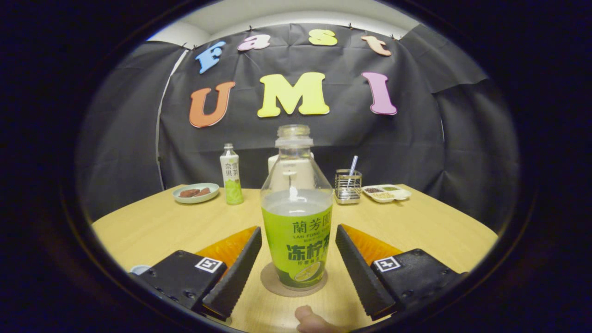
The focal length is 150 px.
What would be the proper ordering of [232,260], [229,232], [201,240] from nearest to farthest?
1. [232,260]
2. [201,240]
3. [229,232]

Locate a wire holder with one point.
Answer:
(348,187)

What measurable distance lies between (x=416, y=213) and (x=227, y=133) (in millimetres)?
866

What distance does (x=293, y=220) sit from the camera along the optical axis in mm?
108

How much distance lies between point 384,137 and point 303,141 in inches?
27.07

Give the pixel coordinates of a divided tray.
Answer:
[386,193]

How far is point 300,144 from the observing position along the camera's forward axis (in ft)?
0.407

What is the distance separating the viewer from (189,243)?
0.205 m

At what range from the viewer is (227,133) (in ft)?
2.207

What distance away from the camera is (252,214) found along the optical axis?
1.269 ft

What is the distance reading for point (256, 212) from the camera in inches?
15.96

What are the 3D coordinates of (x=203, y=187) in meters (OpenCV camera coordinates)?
(-0.441, 0.094, 0.571)

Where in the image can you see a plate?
[196,193]

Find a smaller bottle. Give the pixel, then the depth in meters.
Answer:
(230, 181), 0.441 meters

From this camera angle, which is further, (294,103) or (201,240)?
(294,103)

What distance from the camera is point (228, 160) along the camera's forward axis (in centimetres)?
42.8

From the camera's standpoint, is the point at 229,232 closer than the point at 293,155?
No

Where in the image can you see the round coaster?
[269,280]

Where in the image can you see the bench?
(152, 227)

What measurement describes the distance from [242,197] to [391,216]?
0.470 metres

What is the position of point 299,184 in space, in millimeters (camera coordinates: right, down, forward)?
(0, 13, 119)

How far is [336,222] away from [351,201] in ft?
0.417

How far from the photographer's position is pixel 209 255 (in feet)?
0.256
